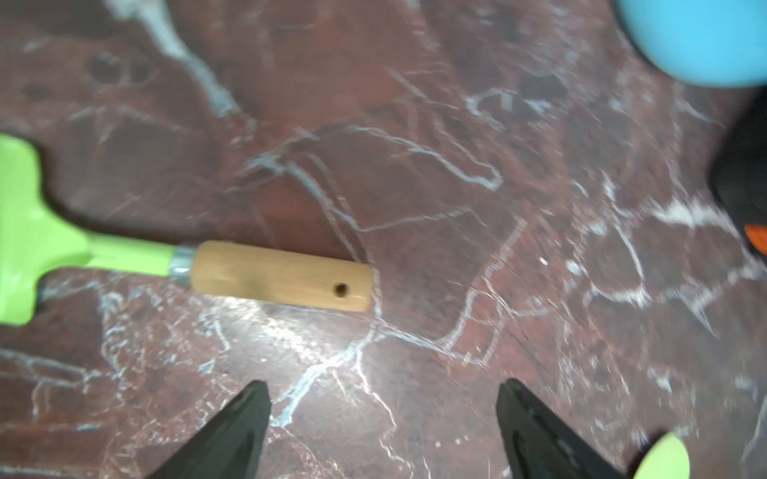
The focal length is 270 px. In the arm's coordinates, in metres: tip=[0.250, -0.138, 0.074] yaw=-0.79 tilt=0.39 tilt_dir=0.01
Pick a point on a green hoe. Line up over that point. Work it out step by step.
Green hoe: at (232, 270)
Where the gripper would land: (352, 311)
Gap right in the picture ≈ -0.055 m
Gap up in the picture ≈ 0.033 m
Picture right, in the arm's axes = (cos(yaw), sin(yaw)) = (cos(-0.79), sin(-0.79)) = (0.704, -0.710)
Picture up, in the arm's axes = (-sin(yaw), cos(yaw)) = (0.710, 0.704)
Move = gap right * picture right + gap up * picture up = -0.055 * (0.704, -0.710) + 0.033 * (0.710, 0.704) = (-0.015, 0.062) m
Goal = tip + move = (0.250, -0.138) + (-0.015, 0.062) = (0.235, -0.076) m
Length of the move = sqrt((-0.015)^2 + 0.062^2) = 0.064 m
Lined up before the move (within 0.02 m)? 0.064 >= 0.02, so no
